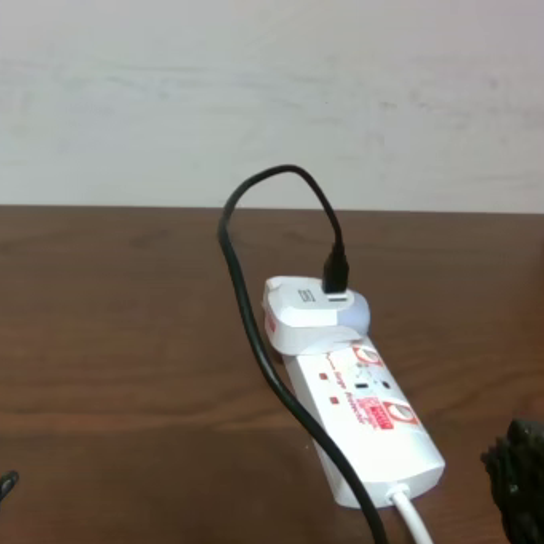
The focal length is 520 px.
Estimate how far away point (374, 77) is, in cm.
57.8
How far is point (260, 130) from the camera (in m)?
0.592
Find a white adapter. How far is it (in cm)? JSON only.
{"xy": [346, 388], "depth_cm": 33.1}
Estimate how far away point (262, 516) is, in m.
0.277
